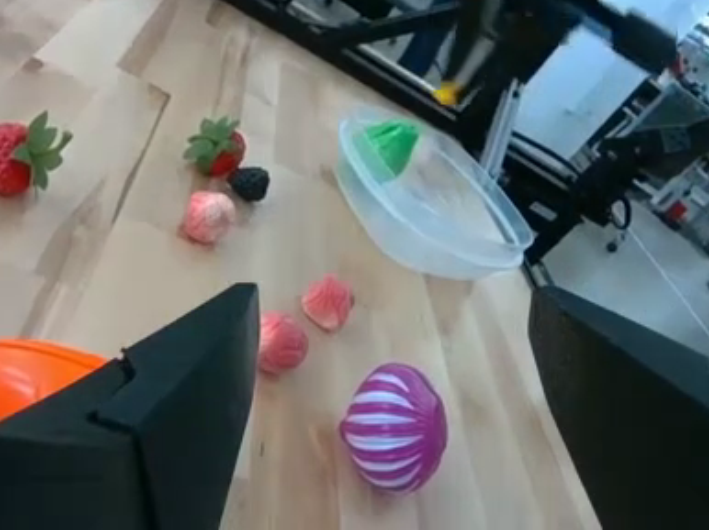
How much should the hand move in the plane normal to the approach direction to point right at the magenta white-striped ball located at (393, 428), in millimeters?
It's 12 millimeters right and 127 millimeters down in the gripper's frame.

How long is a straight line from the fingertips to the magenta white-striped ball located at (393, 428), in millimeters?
It measures 174 millimeters.

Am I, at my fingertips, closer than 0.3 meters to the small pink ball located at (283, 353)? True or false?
true

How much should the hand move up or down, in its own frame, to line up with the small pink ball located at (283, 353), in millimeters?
The up/down offset of the small pink ball located at (283, 353) from the tool axis, in gripper coordinates, is 111 millimeters down.

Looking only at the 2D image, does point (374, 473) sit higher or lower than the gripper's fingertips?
In the 2D image, point (374, 473) appears lower than the gripper's fingertips.

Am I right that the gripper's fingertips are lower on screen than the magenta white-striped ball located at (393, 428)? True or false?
False.

